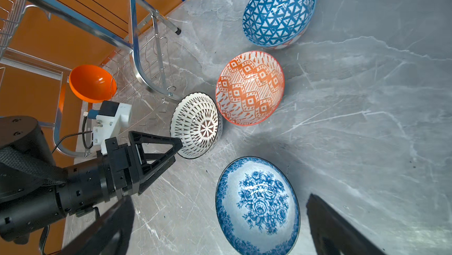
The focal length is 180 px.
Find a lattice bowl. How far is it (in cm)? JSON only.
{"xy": [197, 119], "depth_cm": 35.1}
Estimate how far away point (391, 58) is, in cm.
23.6
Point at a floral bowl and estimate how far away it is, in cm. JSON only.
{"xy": [256, 199], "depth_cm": 28.2}
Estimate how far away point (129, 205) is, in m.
0.090
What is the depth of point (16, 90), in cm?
63.7
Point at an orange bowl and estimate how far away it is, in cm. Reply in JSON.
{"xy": [93, 84], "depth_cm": 50.8}
